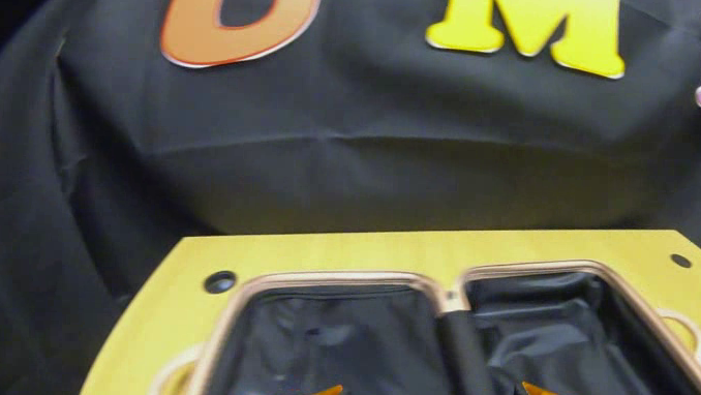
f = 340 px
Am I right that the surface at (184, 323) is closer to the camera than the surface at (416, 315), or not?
Nope
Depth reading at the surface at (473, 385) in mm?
Around 195 millimeters
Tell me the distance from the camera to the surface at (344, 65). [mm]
Around 461 millimeters
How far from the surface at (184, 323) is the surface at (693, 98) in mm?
Around 1000 millimeters
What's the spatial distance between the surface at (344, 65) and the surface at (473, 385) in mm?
Around 475 millimeters
